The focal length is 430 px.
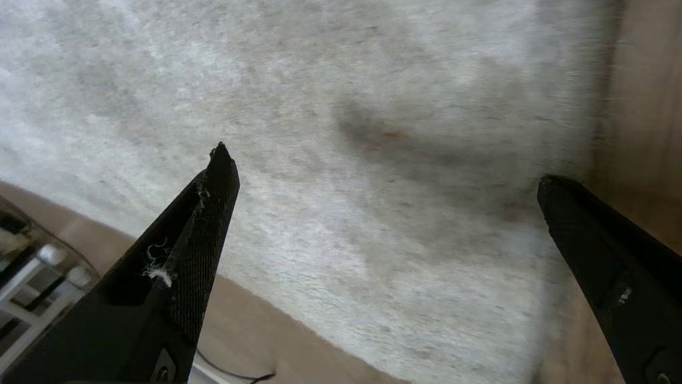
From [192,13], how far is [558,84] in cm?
13.0

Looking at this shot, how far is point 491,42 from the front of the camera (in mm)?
119

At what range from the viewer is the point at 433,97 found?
5.52 inches

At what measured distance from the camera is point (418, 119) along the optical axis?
148 mm

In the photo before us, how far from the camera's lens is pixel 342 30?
0.139m

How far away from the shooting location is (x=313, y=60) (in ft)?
0.499

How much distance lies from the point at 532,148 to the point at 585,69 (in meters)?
0.030

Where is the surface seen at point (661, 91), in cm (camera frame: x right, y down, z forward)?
(8.3, -2.6, 10.6)

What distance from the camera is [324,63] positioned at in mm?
151

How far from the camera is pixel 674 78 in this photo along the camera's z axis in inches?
4.07

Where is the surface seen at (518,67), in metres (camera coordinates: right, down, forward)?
(0.051, -0.036, 0.121)

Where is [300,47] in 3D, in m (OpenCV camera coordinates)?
(-0.014, -0.050, 0.151)

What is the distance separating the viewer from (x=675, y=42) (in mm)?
99

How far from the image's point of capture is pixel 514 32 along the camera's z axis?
115 mm

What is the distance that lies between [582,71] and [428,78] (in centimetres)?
4.4

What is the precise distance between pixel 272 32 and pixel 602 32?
10.3cm
